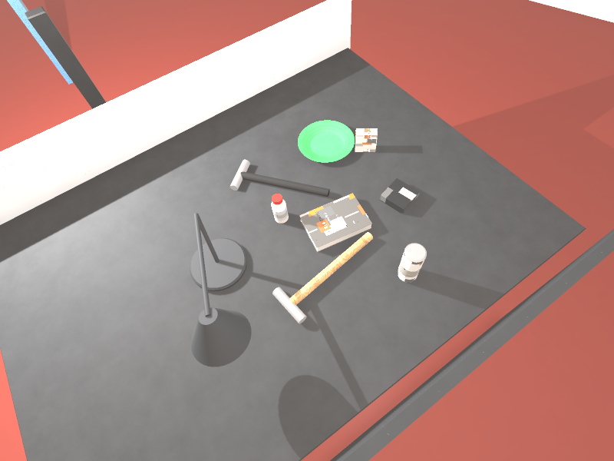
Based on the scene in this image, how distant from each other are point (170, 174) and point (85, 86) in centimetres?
73.1

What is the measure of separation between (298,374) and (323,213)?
0.454m

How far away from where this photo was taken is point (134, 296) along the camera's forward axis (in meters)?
1.044

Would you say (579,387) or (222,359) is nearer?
(222,359)

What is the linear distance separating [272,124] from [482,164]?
726mm

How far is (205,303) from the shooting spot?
0.779 meters

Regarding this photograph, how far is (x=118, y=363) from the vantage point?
3.128 feet

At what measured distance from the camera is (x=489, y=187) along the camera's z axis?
1.146m

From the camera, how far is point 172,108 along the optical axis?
1.270 metres

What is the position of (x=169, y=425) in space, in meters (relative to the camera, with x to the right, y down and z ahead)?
(-0.323, 0.456, 0.873)

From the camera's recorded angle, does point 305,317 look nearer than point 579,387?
Yes

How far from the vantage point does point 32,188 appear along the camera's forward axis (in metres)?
1.182

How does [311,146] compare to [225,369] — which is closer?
[225,369]

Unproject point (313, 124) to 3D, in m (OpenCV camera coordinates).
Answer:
(0.023, -0.369, 1.304)

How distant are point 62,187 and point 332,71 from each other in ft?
3.481

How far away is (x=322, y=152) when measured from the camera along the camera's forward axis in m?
1.258

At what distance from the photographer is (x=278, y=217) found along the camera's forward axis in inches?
43.56
